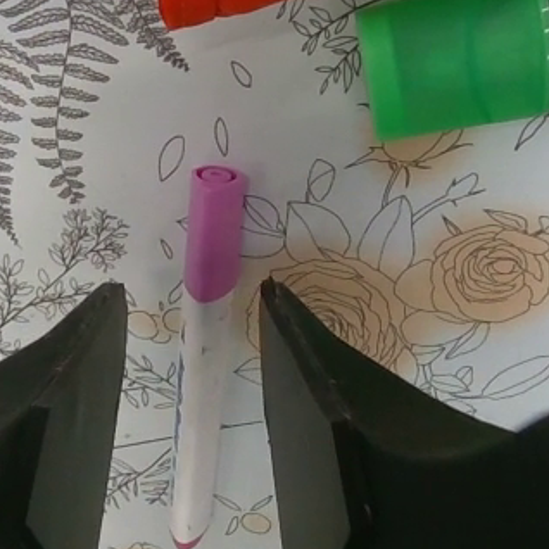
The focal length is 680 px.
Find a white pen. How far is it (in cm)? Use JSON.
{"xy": [218, 189], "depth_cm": 15.2}
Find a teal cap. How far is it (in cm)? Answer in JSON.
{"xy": [460, 57], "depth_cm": 12.0}
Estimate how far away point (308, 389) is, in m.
0.09
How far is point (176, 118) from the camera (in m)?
0.15
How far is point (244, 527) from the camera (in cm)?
20.9
